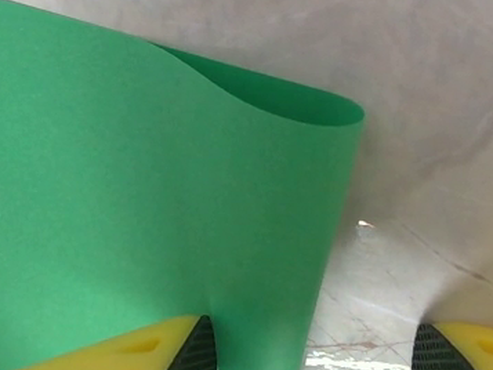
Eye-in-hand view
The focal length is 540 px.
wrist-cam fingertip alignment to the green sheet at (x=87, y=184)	0.040 metres left and 0.025 metres up.
